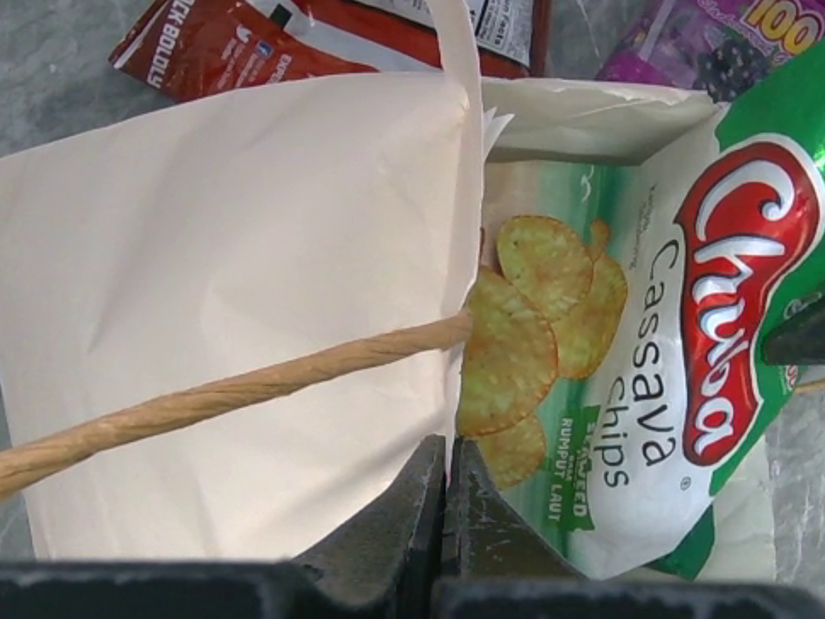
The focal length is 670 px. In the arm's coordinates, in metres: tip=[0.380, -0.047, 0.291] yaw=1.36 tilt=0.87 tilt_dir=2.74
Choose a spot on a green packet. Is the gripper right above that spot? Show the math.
Green packet: pixel (635, 286)
Going straight down, the gripper lands at: (393, 392)
Offset right in the image: about 0.082 m
Offset up in the image: about 0.049 m
Image right, in the arm's axes = (cos(yaw), sin(yaw)) = (cos(1.36), sin(1.36)) = (0.209, 0.978)
Image up, in the arm's axes = (-sin(yaw), cos(yaw)) = (-0.978, 0.209)
Move = offset right * image right + offset up * image up = 0.082 * (0.209, 0.978) + 0.049 * (-0.978, 0.209) = (-0.031, 0.090) m
Goal = tip + move = (0.380, -0.047) + (-0.031, 0.090) = (0.349, 0.043) m
Length of the move = sqrt((-0.031)^2 + 0.090^2) = 0.095 m
Lined up (within 0.02 m)? 0.095 >= 0.02, so no
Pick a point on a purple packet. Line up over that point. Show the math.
Purple packet: pixel (722, 22)
Going straight down, the gripper lands at: (393, 392)
Offset right in the image: about 0.194 m
Offset up in the image: about 0.223 m
Image right, in the arm's axes = (cos(yaw), sin(yaw)) = (cos(1.36), sin(1.36)) = (0.209, 0.978)
Image up, in the arm's axes = (-sin(yaw), cos(yaw)) = (-0.978, 0.209)
Move = offset right * image right + offset up * image up = 0.194 * (0.209, 0.978) + 0.223 * (-0.978, 0.209) = (-0.178, 0.236) m
Goal = tip + move = (0.380, -0.047) + (-0.178, 0.236) = (0.202, 0.189) m
Length of the move = sqrt((-0.178)^2 + 0.236^2) = 0.296 m
Lined up already (within 0.02 m)? 0.296 >= 0.02, so no
